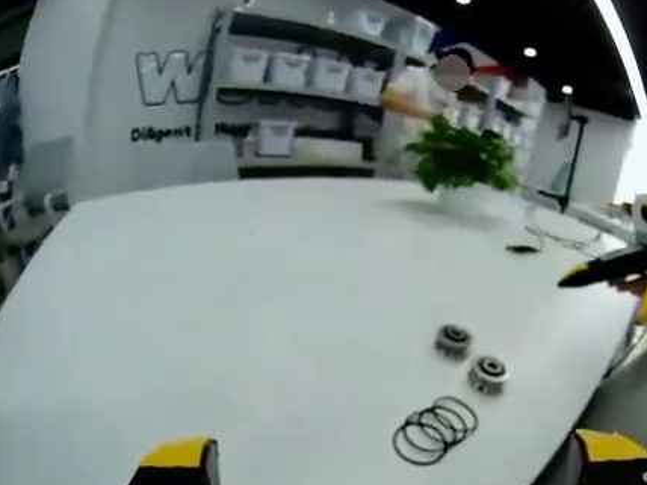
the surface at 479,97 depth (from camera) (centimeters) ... 327.9
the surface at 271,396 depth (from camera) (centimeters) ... 25.0
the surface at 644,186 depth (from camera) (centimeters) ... 307.0
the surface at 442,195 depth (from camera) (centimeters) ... 95.2
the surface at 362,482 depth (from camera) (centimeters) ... 17.4
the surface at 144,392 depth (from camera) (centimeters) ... 23.4
